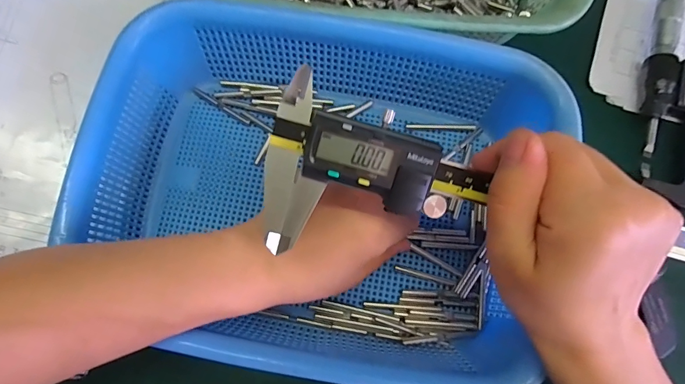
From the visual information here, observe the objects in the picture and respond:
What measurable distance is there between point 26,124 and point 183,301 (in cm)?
18.3

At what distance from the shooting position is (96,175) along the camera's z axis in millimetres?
245

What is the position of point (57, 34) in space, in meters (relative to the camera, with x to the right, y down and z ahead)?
(-0.199, -0.110, 0.283)

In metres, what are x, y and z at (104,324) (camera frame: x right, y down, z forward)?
(-0.105, 0.059, 0.177)

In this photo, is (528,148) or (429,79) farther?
(429,79)

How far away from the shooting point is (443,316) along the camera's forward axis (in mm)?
278

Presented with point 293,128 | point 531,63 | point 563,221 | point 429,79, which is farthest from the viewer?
point 429,79

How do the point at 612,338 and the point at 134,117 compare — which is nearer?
the point at 612,338

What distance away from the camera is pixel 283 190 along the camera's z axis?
0.189 metres

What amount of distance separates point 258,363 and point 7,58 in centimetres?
26.7

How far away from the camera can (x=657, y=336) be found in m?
0.279

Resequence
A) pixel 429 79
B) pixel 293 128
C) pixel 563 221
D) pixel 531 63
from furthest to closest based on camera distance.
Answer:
pixel 429 79 → pixel 531 63 → pixel 293 128 → pixel 563 221

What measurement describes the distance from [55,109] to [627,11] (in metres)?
0.445

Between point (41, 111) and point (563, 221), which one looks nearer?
point (563, 221)

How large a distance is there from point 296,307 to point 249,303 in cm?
7.3

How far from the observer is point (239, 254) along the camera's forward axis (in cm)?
21.4

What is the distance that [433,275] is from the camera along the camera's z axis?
0.958ft

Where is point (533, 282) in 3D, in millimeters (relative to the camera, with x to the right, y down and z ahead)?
(79, 38, 172)

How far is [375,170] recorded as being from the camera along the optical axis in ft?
0.607

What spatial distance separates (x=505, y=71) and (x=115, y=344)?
10.54 inches

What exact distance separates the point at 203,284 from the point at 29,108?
18.9 centimetres

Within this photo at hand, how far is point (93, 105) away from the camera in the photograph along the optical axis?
0.245 metres

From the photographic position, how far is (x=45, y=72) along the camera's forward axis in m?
0.278
